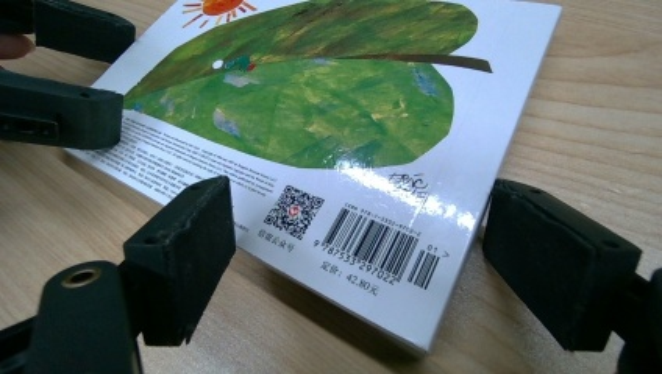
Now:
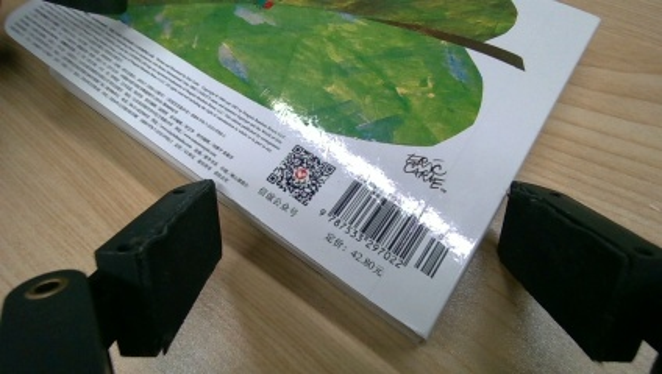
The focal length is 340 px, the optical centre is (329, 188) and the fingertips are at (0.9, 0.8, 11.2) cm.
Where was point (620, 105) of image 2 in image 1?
[577, 91]
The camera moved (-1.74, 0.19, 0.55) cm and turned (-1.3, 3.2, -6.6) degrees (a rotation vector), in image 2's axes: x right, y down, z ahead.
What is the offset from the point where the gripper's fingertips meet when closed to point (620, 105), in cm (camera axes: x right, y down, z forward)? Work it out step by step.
Match in image 1: (577, 91)
Lens distortion: small
Corrected for the turn = (577, 91) rotated by (1.3, -3.2, 6.6) degrees = (560, 114)
Shift in x = 560 − 620 = -60 px
Pixels from centre = 560 − 329 = 231 px
Depth = (focal length × move right − pixels from centre × move ahead) ÷ shift = (340 × (-1.74) − 231 × 0.55) ÷ (-60) = (-591.6 − 127.05) ÷ (-60) = -718.65 ÷ (-60) = 12.0 cm
Right of the camera = (x − centre x) × depth ÷ focal length = (620 − 329) × 12.0 ÷ 340 = 10.3 cm
Down from the camera = (y − centre y) × depth ÷ focal length = (105 − 188) × 12.0 ÷ 340 = -2.9 cm
Offset = (right, down, depth) − fingertips = (10.3, -2.9, 12.0) − (0.9, 0.8, 11.2) = (9.4, -3.7, 0.8) cm
If I closed now, would that point be between the fingertips? no
